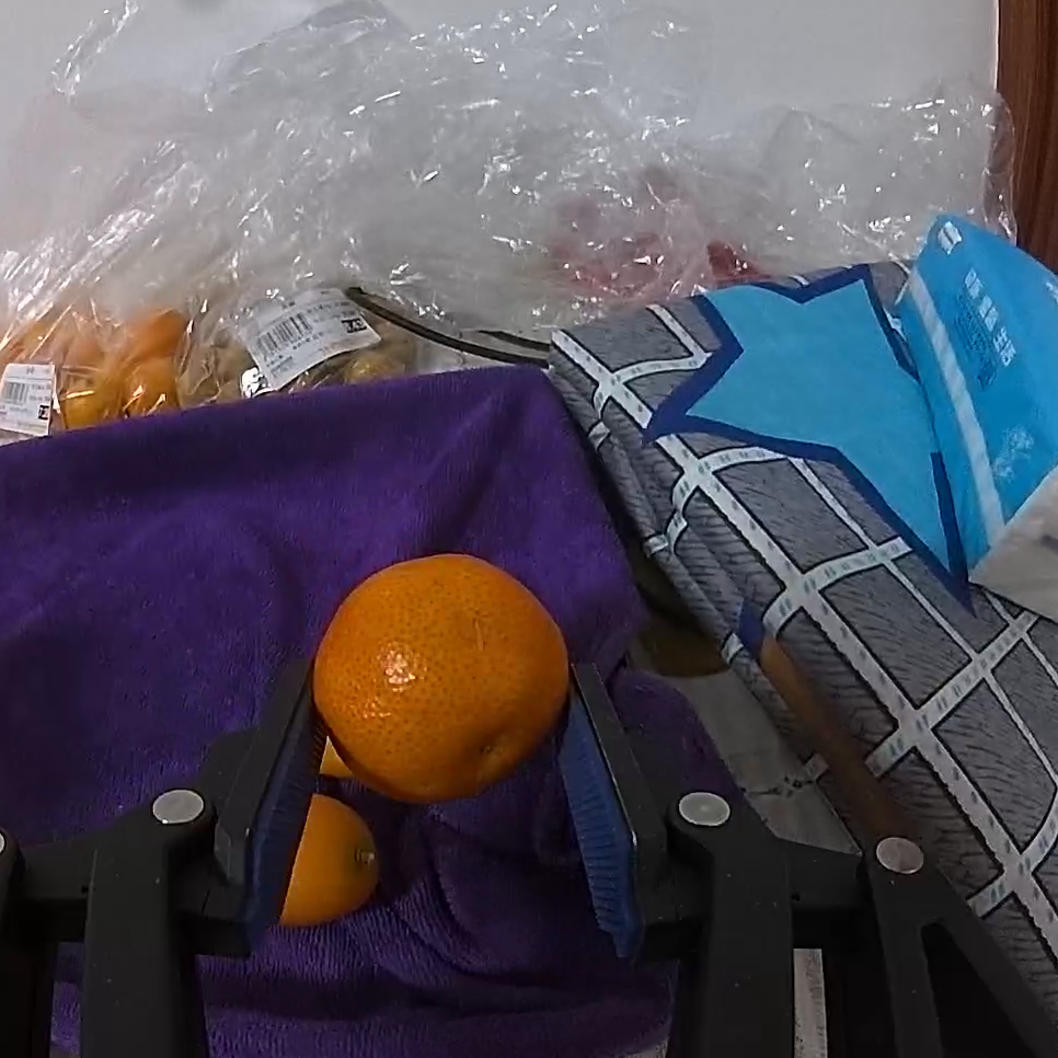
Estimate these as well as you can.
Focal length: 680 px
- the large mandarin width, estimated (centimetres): 4
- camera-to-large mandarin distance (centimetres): 10
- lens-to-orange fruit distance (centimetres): 13
